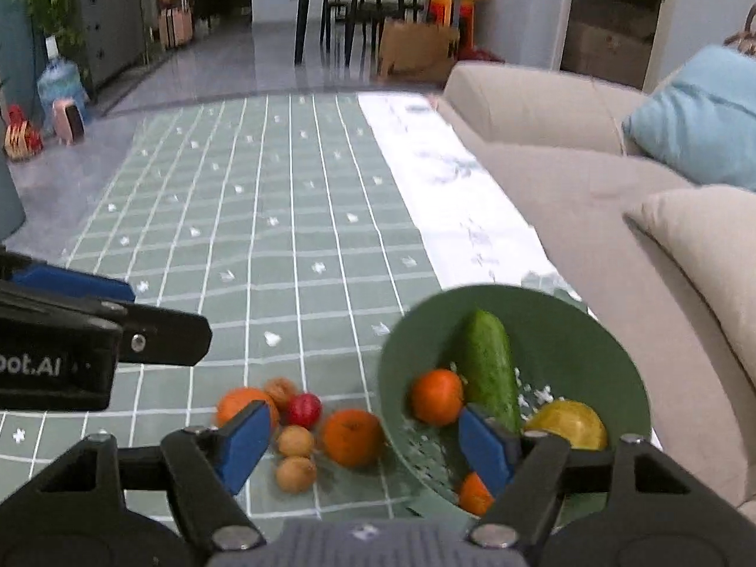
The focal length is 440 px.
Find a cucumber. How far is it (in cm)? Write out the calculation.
Pixel: (488, 372)
Edges: (464, 383), (515, 367)
Size in the image = sqrt((515 - 464)^2 + (383 - 367)^2) = 53 px
True size ≈ 3.9 cm
Depth = focal length * true size / size in the image = 440 * 3.9 / 53 = 32.4 cm
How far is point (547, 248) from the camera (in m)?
0.515
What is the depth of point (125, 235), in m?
0.505
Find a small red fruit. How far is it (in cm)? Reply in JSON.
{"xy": [304, 410], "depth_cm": 31.8}
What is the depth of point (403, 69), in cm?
226.8
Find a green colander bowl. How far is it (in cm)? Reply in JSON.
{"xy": [579, 334], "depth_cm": 32.0}
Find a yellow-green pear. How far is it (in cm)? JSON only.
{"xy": [570, 425], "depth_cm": 26.7}
